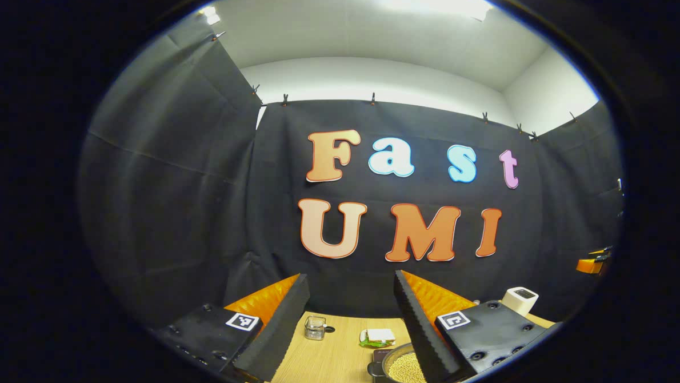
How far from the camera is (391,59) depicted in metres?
1.90

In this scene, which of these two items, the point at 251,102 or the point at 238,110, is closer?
the point at 238,110

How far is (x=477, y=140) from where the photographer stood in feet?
2.75

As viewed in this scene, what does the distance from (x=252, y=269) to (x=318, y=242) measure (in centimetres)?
38.6

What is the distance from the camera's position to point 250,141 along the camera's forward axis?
2.968 ft

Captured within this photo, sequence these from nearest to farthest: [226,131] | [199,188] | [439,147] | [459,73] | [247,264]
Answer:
[199,188], [226,131], [247,264], [439,147], [459,73]

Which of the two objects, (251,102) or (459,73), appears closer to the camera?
(251,102)

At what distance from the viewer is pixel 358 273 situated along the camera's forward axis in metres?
0.75

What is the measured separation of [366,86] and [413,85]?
24.03 inches

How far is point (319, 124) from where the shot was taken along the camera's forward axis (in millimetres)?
1006

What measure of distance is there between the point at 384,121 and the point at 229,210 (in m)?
0.96

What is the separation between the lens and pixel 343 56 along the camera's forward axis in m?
1.94

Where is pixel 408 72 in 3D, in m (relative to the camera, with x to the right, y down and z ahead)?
(0.917, -1.853, 1.858)

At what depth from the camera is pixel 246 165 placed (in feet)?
2.86

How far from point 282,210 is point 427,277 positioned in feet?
2.66

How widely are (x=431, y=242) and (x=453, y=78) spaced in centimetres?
274.8

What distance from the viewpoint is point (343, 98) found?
1.07 metres

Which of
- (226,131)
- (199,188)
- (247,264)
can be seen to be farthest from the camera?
(247,264)

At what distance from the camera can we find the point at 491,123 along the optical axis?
856 mm

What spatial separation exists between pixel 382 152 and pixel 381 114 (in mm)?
308

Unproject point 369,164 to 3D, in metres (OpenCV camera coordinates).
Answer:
(0.145, -0.153, 0.889)

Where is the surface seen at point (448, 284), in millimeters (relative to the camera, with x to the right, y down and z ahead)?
(534, 529, 679)

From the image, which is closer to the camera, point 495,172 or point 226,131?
point 226,131
